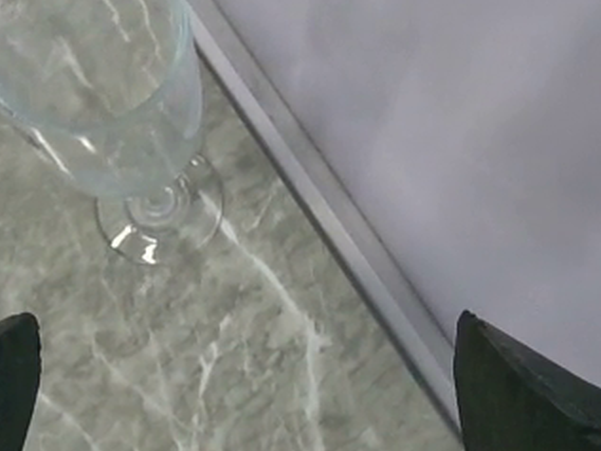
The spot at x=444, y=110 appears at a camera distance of 26.5 centimetres.
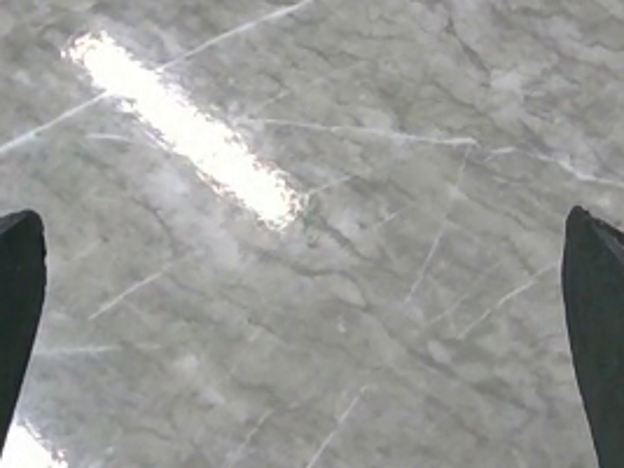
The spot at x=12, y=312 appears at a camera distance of 13.8 centimetres.
